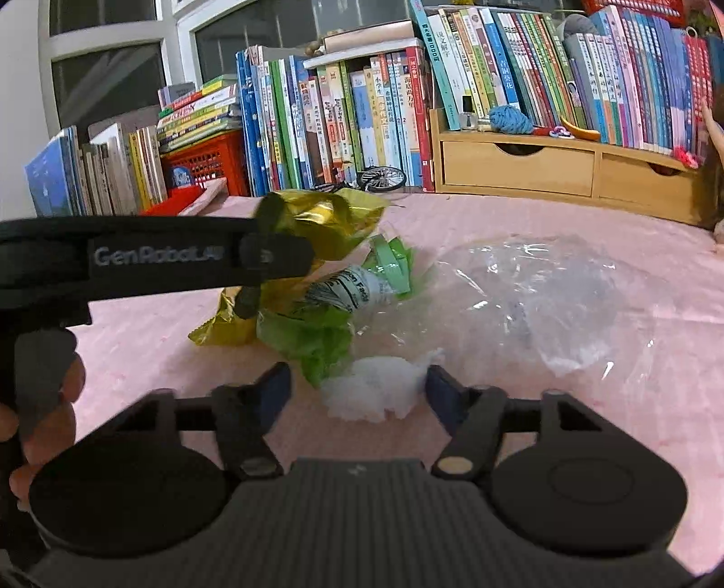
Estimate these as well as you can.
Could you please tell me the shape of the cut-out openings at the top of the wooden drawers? They are roughly half-moon shaped.
The point at [600, 196] is how far from the camera? (Unit: millimeters) Around 398mm.
Tell me the distance between the camera and the white crumpled tissue at [373, 391]. (Unit: millimeters) Estimated at 133mm.
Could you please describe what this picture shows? A black gripper reaches over a pink-covered surface with crumpled wrappers, clear plastic and a white tissue-like item on it, with rows of books and wooden drawers behind.
Is the camera more than 500mm away from the point at [631, 296]? Return a boolean. false
How far into the scene is the point at [154, 82], counting from the camera? (Unit: millimeters) Around 724mm.
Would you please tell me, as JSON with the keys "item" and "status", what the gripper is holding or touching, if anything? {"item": "white crumpled tissue-like item", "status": "between the fingertips, apparently touching or held"}
